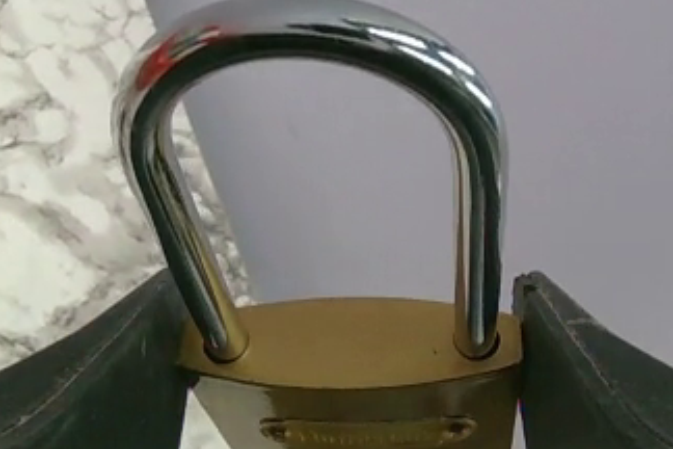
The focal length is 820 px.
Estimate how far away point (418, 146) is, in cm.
75.2
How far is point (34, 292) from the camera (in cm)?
54.1
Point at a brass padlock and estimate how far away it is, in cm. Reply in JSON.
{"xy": [345, 385], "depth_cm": 12.2}
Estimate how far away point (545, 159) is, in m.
0.710
